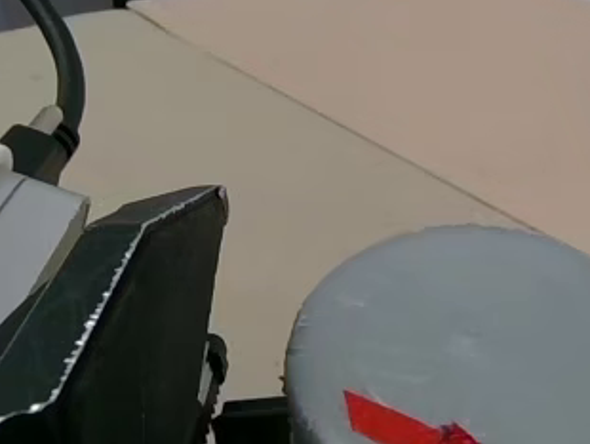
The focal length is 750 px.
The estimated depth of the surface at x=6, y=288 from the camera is 11.1 centimeters.
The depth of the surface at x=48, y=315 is 6.8 centimeters.
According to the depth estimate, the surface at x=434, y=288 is 8.7 centimeters from the camera.
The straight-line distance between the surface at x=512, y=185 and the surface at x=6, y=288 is 35.0 centimeters.
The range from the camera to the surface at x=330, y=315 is 8.5 centimeters.
